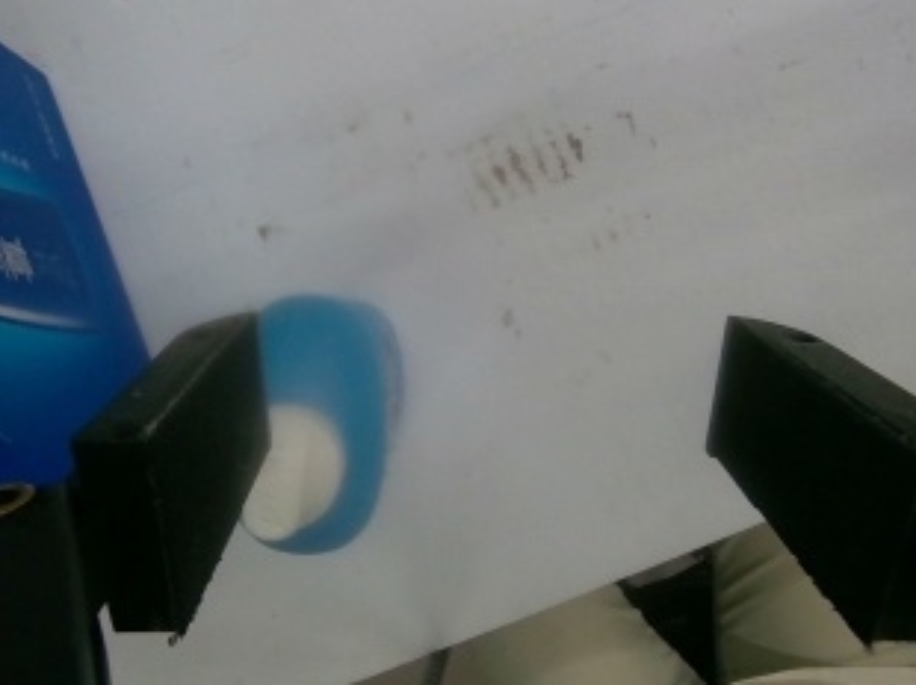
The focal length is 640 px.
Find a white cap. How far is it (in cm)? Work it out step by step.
Position in the image: (294, 497)
Endpoints: (281, 538), (314, 412)
Apparent span = √((314 - 281)² + (538 - 412)²) = 130 px
Physical span ≈ 3.4 cm
Depth = focal length · physical span / apparent span = 640 · 3.4 / 130 = 16.7 cm
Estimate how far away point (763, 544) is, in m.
0.52
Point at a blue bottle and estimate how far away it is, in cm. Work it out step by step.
Position in the image: (326, 338)
Endpoints: (313, 550), (336, 300)
Apparent span = √((336 - 313)² + (550 - 300)²) = 251 px
Physical span ≈ 7.9 cm
Depth = focal length · physical span / apparent span = 640 · 7.9 / 251 = 20.1 cm
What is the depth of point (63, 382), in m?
0.27
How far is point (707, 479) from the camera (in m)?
0.36
